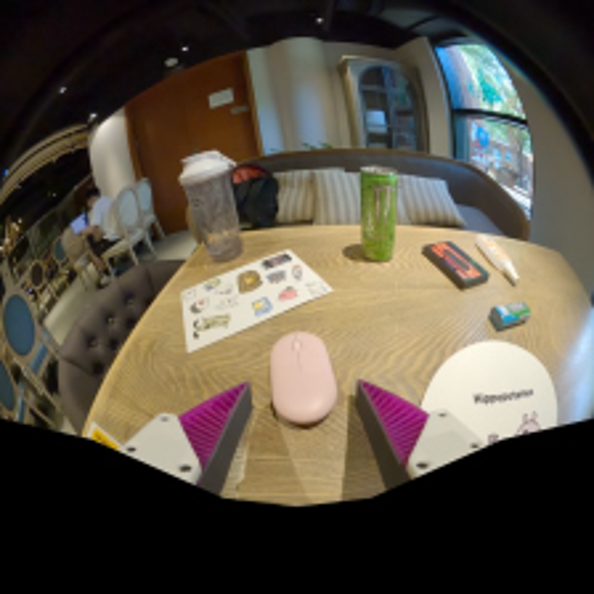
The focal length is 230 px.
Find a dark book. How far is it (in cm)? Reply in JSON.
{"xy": [454, 263], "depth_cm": 31.3}
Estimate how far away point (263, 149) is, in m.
2.406
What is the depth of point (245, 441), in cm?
17.7
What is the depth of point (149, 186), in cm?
260.1
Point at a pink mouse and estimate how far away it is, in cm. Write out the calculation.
Location: (303, 383)
Edge pixels: (271, 377), (332, 377)
Size in the image = 332 - 271 = 61 px
Physical size: about 5.6 cm
Depth = focal length * physical size / size in the image = 230 * 5.6 / 61 = 21.1 cm
